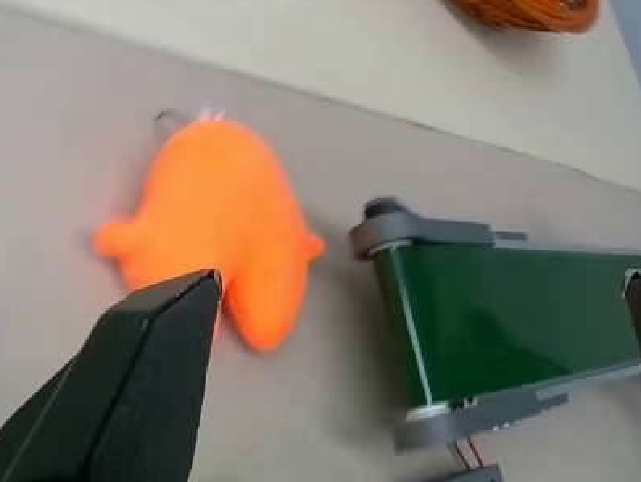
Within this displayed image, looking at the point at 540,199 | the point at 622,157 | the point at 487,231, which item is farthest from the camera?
the point at 622,157

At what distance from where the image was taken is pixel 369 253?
312mm

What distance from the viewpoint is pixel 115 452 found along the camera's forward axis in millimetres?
65

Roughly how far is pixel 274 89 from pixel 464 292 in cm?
16.9

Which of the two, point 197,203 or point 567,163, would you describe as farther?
point 567,163

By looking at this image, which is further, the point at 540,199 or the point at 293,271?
the point at 540,199

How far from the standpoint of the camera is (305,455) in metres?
0.304

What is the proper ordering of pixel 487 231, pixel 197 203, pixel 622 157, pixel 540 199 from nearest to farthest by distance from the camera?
pixel 197 203 → pixel 487 231 → pixel 540 199 → pixel 622 157

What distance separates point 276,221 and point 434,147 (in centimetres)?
22.3

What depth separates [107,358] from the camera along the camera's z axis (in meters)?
0.072

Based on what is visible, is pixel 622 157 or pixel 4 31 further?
pixel 622 157

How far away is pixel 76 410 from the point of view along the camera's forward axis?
66mm

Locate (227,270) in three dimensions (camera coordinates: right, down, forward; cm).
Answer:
(-3.9, 1.3, 27.7)

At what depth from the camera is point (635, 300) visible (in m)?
0.102

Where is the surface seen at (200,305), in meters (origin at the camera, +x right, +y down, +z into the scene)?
(-0.018, 0.010, 0.097)

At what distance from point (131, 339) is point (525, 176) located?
522 millimetres

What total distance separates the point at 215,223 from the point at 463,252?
13.9 cm

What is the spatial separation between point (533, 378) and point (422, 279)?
9.0 cm

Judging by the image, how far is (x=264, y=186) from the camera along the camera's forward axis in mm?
293

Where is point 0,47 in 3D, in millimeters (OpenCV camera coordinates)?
(-139, -85, 287)

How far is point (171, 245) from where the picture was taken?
0.856 ft

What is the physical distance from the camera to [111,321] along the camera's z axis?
79 mm
